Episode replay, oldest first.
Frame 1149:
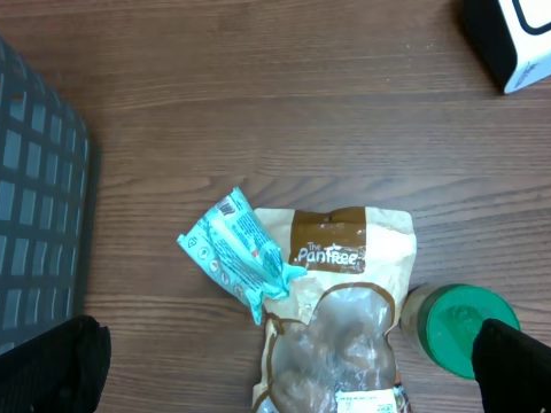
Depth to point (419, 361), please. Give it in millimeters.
~337 mm.
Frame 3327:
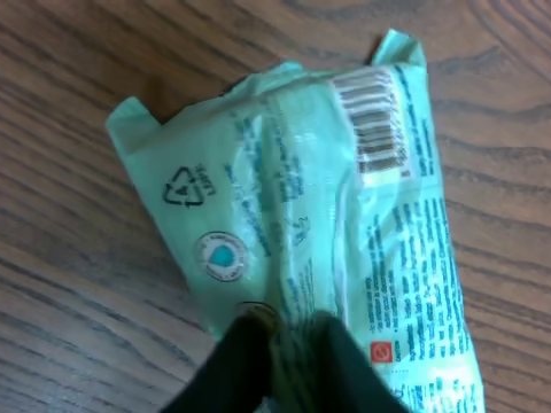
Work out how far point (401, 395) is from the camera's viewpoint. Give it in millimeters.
~88 mm.
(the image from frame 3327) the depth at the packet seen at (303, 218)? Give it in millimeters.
~80 mm.
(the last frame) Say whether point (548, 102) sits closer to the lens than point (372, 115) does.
No.
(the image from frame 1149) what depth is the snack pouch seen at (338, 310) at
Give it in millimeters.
~328 mm.
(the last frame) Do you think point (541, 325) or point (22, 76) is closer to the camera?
Point (22, 76).
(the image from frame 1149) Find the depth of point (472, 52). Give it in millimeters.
~388 mm.
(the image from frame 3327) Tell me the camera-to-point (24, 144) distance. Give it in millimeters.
~102 mm.
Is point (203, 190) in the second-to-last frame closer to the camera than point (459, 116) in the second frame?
No.
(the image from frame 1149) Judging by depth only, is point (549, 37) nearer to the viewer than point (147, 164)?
Yes.
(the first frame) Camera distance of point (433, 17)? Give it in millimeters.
~401 mm.
